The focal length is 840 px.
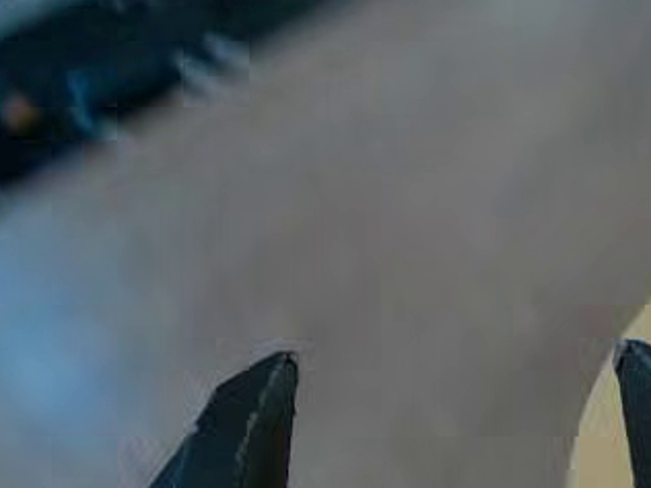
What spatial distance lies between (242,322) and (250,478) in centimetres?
20.5

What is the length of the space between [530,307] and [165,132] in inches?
9.52

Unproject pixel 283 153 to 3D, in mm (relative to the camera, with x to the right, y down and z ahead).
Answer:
(-18, -39, 373)

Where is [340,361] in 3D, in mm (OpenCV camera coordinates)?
(5, 35, 253)

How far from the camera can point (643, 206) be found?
0.27 meters

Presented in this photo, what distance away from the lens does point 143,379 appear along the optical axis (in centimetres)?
27.6

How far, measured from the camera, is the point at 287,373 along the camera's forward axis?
0.11m

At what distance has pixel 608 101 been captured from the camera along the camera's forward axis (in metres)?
0.33

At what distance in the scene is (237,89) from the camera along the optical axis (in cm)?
44.8

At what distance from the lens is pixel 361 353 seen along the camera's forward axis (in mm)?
254

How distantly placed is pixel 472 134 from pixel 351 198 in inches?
2.27

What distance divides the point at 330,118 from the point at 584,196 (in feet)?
0.46

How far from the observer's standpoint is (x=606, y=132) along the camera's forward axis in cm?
31.2

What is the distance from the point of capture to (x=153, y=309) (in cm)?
30.6

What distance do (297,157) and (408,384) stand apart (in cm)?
15.4

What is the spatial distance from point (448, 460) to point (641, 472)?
0.380 feet

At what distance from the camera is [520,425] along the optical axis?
0.694 feet

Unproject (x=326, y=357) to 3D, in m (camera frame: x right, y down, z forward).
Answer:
(0.001, 0.035, 0.257)
